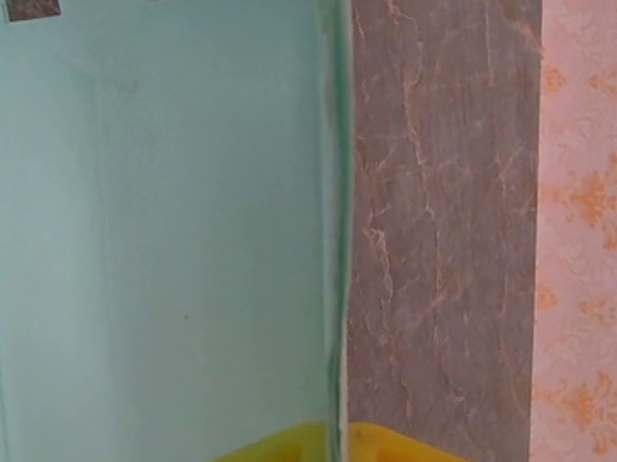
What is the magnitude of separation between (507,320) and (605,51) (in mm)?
167

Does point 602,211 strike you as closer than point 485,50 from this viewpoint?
No

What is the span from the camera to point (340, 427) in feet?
0.250

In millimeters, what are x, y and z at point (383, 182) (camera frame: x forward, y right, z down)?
(286, 33, -21)

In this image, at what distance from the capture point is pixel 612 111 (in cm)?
37.6

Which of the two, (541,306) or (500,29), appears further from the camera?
(541,306)

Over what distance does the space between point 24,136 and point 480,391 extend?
0.974ft

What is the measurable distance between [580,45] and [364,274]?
0.209 metres

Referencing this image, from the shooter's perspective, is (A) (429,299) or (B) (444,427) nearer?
(A) (429,299)

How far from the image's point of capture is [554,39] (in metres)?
0.388

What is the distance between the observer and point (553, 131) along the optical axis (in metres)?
0.403

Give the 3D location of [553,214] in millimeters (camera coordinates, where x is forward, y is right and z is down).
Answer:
(416, 156, -10)

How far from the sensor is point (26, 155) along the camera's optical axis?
0.544 ft

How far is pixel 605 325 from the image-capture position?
41.2 centimetres

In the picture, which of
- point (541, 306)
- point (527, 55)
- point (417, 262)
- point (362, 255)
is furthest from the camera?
point (541, 306)

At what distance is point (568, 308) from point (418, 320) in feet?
0.512

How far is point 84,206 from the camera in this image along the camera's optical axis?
17.0 centimetres

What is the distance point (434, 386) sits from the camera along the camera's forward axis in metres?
0.342

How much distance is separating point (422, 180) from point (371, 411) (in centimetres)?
10.9

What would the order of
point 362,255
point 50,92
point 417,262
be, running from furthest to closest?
point 417,262
point 362,255
point 50,92

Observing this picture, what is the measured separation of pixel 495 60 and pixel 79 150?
24.0cm

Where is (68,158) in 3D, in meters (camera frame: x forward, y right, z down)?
(0.167, -0.059, -0.018)

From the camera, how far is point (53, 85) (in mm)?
163
